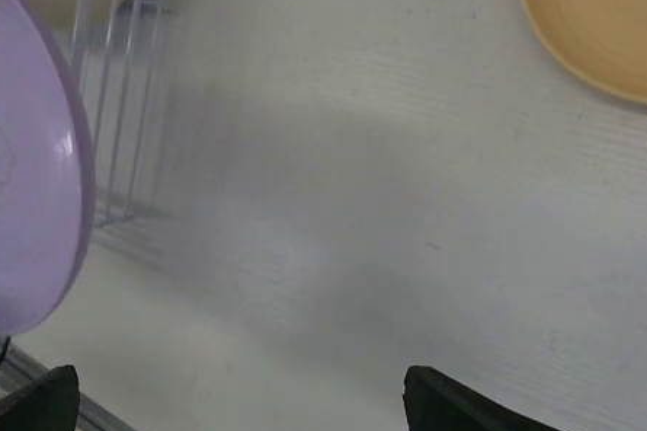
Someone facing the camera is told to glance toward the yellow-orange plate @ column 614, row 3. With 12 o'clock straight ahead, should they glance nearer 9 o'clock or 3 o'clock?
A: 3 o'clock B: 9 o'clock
B
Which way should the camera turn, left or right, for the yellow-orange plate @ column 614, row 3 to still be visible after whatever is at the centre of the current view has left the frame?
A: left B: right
B
